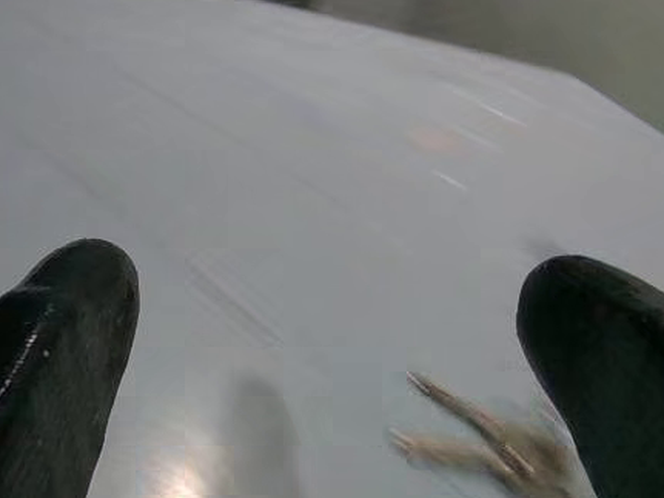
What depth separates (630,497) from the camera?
79mm

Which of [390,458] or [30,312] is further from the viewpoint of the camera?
[390,458]

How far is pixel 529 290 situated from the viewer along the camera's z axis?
0.103 metres

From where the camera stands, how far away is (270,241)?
28.2 centimetres

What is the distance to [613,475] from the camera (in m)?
0.082

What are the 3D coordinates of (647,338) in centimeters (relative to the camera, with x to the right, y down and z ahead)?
(3.7, 1.0, 7.5)

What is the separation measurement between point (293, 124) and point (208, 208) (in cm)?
15.0

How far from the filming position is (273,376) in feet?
0.692

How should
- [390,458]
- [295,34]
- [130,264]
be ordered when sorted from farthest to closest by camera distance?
[295,34], [390,458], [130,264]

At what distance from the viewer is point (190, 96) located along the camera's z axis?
1.346 ft

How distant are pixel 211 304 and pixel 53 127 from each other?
0.154 m

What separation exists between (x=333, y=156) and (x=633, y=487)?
32.9 cm

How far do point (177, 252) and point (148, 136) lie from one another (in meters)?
0.114

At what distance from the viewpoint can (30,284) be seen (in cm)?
7.8

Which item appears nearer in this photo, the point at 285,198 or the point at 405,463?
the point at 405,463

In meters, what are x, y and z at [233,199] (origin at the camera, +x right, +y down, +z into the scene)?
(-0.049, -0.024, 0.306)

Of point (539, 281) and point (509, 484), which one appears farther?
point (509, 484)

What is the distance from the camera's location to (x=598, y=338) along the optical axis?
0.085 meters

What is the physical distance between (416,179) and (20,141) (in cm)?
23.3

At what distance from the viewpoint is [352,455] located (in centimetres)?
19.3

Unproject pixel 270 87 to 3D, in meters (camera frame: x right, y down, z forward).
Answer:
(-0.047, -0.125, 0.476)

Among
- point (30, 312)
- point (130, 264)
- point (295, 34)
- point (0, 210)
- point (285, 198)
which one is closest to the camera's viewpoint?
point (30, 312)
